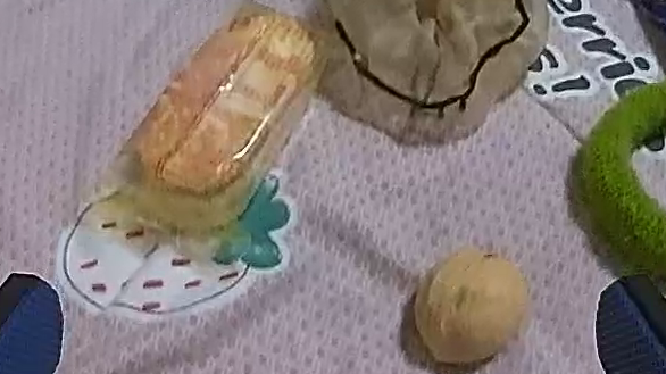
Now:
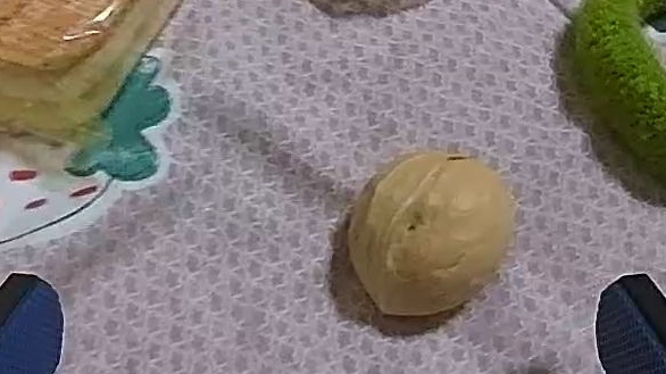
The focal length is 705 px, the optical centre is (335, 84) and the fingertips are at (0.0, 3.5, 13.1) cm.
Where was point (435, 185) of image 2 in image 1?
[475, 276]
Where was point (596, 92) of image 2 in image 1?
[595, 204]
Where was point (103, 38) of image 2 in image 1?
[243, 169]
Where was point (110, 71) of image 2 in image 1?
[246, 189]
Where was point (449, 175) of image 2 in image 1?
[484, 269]
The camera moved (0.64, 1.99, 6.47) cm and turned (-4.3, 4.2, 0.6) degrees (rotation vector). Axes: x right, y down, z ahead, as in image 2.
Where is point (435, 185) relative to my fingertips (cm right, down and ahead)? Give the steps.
Same point in image 1: (475, 276)
Lens distortion: too large to triangulate
Depth: about 13.5 cm
Right of the camera = (x - centre x) * depth / focal length = (435 - 335) * 13.5 / 705 = 1.9 cm
Down from the camera = (y - centre y) * depth / focal length = (185 - 84) * 13.5 / 705 = 1.9 cm
From the fingertips = (right, down, depth) - fingertips = (1.9, 1.9, 13.5) - (0.0, 3.5, 13.1) = (1.9, -1.6, 0.4) cm
Would closing now pinch that exact spot? maybe
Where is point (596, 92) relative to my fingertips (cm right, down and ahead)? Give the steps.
Same point in image 1: (595, 204)
Lens distortion: too large to triangulate
Depth: about 15.7 cm
Right of the camera: about 6.1 cm
Down from the camera: about 0.2 cm
From the fingertips = (right, down, depth) - fingertips = (6.1, 0.2, 15.7) - (0.0, 3.5, 13.1) = (6.1, -3.3, 2.6) cm
Would closing now pinch that exact spot? no
